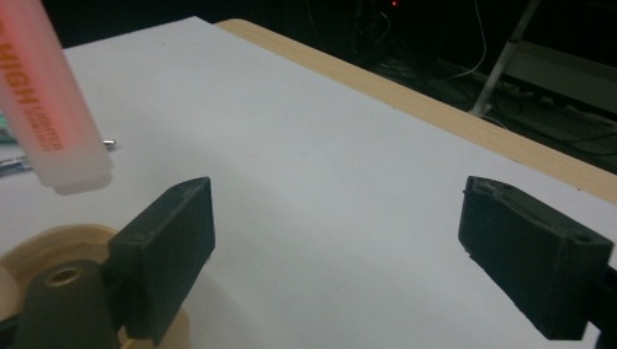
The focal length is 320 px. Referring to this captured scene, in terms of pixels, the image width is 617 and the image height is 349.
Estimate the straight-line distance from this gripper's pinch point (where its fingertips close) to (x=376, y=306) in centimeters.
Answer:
13.0

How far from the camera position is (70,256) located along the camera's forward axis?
146 mm

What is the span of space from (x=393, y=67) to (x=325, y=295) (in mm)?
1815

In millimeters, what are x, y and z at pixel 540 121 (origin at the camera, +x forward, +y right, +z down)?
(1551, 1151, -259)

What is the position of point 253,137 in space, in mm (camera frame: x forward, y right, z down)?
(324, -55, -37)

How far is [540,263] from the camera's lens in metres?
0.067

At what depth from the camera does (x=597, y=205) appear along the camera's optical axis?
28.7 cm

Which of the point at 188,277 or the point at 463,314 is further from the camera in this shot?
the point at 463,314

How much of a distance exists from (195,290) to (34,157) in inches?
5.05

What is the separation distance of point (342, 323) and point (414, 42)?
1731 millimetres

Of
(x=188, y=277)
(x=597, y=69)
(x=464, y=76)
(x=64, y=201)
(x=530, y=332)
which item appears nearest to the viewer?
(x=188, y=277)

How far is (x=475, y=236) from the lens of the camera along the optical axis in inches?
3.42

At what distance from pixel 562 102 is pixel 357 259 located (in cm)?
191.9

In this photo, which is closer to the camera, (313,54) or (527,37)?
(313,54)

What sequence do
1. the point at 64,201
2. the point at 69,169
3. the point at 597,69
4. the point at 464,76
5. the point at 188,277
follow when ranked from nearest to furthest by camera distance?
the point at 188,277 → the point at 69,169 → the point at 64,201 → the point at 597,69 → the point at 464,76

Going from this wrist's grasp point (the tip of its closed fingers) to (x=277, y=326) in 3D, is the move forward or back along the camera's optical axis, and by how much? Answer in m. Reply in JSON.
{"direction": "forward", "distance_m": 0.082}

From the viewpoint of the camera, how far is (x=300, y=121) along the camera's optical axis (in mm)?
350

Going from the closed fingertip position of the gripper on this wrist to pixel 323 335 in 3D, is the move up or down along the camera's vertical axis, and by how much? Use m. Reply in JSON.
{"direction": "down", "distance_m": 0.092}

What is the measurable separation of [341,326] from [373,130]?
215mm

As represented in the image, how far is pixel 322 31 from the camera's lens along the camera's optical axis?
1.473 metres

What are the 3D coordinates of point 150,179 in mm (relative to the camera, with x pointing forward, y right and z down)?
(272, -136, 5)

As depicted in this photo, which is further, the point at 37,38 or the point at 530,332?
the point at 530,332

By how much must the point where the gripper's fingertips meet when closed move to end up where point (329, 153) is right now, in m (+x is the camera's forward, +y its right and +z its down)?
(0.202, 0.013, -0.027)

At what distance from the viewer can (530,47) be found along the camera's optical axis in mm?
1291

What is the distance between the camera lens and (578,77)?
1.268 metres

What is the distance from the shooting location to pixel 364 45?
1.752 meters

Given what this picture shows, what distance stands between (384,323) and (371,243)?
59 millimetres
